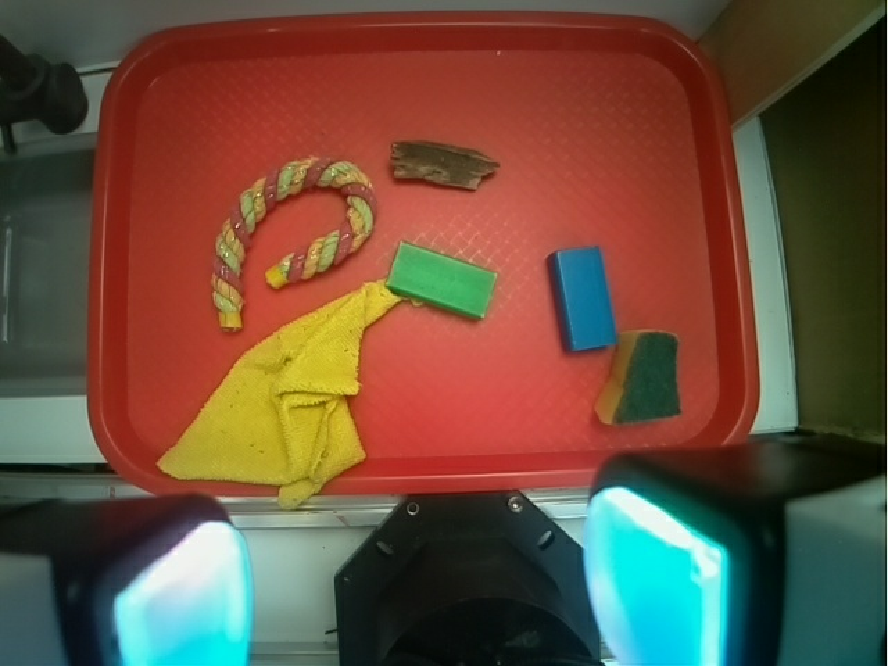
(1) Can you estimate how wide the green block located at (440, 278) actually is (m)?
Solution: About 0.028m, judging by the image.
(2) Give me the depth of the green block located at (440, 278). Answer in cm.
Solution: That's 25.7cm.
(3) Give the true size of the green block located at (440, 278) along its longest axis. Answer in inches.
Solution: I'd say 2.3in.
